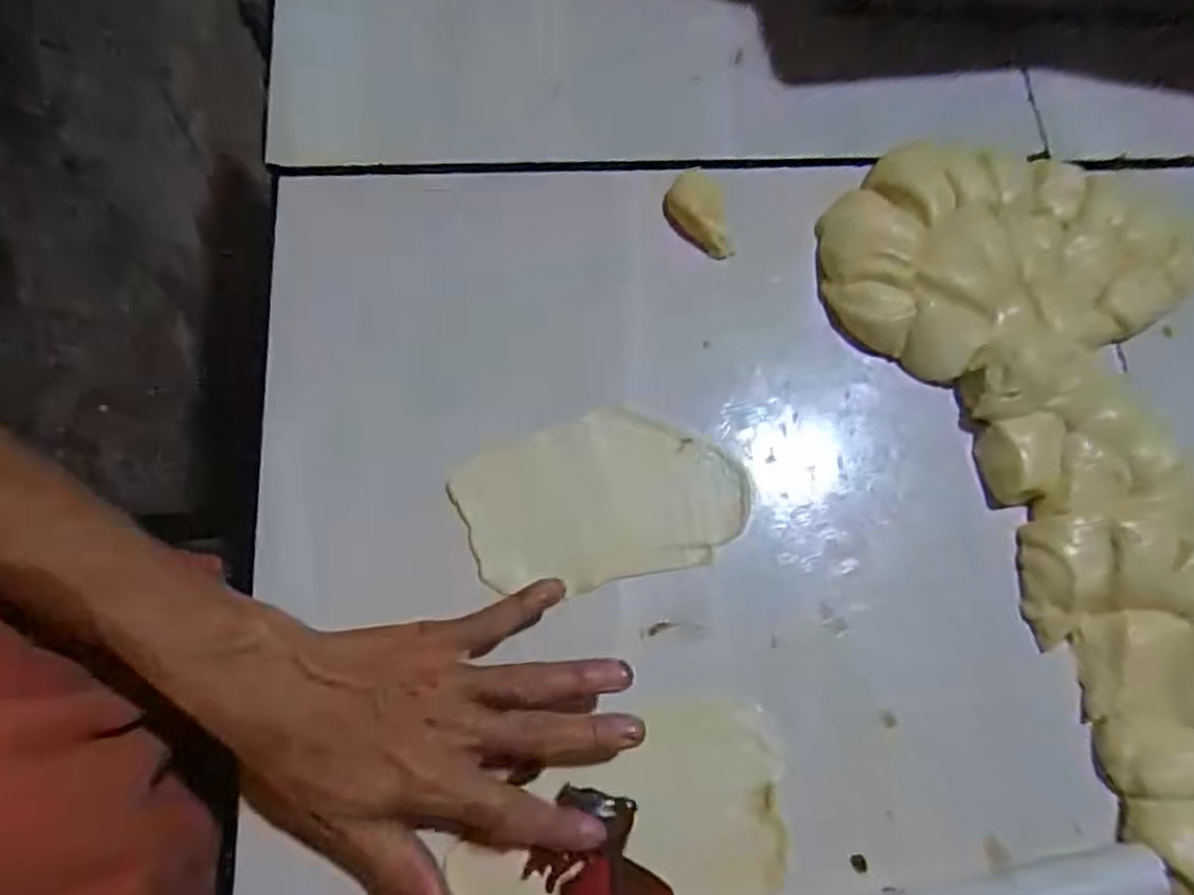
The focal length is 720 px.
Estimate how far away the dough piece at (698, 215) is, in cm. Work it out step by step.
Endpoints: (700, 170), (700, 250)
True size ~ 4.7 cm
Size in the image = 250 - 170 = 80 px
Distance = focal length * true size / size in the image = 720 * 4.7 / 80 = 42.3 cm
